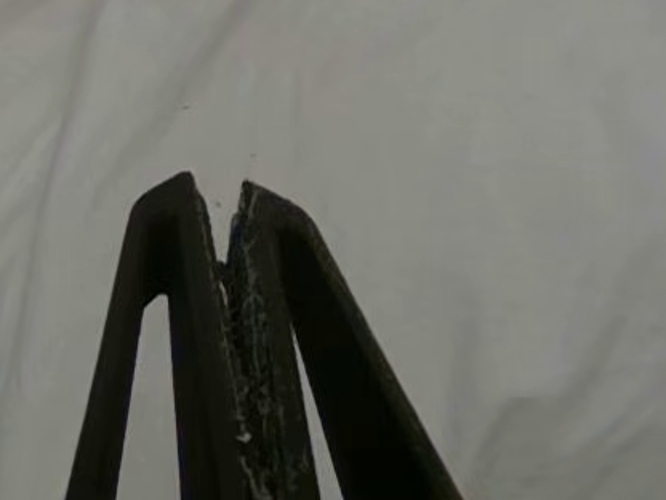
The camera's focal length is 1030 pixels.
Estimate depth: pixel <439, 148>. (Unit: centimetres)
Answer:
36.3
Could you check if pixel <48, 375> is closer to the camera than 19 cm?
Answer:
No.
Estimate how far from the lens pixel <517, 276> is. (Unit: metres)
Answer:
0.346
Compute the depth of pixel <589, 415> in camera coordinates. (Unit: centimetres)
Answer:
34.5
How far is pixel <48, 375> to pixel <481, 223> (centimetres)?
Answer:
15.1
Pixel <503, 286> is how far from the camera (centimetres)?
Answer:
34.5
